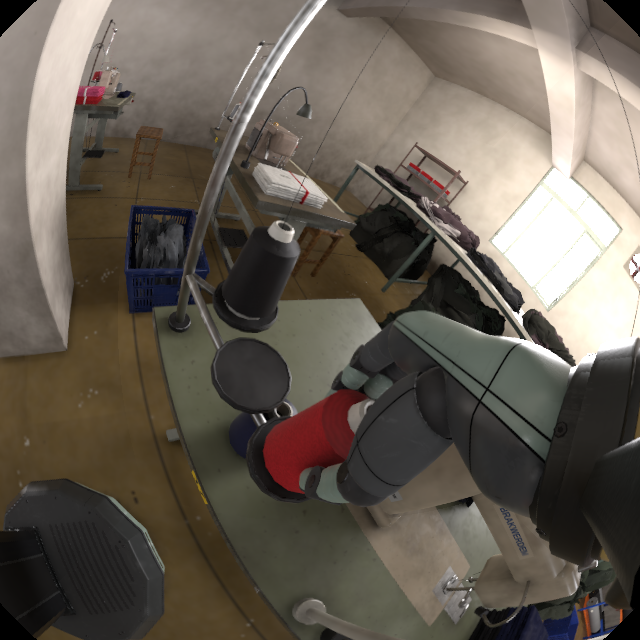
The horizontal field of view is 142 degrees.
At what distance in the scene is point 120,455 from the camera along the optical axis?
27.01 inches

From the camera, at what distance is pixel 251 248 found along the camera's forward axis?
0.829 ft

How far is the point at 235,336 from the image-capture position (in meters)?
0.443

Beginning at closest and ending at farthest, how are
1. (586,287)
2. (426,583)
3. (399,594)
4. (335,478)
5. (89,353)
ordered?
(335,478), (399,594), (426,583), (89,353), (586,287)

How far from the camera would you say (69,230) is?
1.081m

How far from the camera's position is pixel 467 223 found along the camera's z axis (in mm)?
3577

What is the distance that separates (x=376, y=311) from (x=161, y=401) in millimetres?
1903

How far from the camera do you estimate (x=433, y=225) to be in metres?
2.127

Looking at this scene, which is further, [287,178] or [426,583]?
[287,178]

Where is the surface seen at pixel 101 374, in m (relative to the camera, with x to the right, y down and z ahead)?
(-0.957, 0.239, 0.825)

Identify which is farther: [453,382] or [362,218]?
[362,218]

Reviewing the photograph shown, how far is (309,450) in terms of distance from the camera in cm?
15.8

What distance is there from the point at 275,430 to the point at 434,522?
439 mm

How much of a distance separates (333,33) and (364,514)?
5.015 metres

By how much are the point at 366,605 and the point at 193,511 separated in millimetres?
801

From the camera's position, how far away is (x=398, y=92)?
11.362ft

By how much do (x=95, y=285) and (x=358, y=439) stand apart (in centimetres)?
158.3

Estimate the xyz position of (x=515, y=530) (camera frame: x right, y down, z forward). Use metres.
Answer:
(0.244, 0.263, 0.176)

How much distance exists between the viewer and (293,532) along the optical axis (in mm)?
269

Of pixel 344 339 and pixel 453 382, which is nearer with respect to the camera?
pixel 453 382

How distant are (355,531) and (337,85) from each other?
506.7cm

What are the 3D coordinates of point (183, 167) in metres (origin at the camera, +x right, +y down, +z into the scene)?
(-1.604, -1.792, 2.360)

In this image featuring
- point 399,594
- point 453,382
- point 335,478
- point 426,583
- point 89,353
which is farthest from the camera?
point 89,353
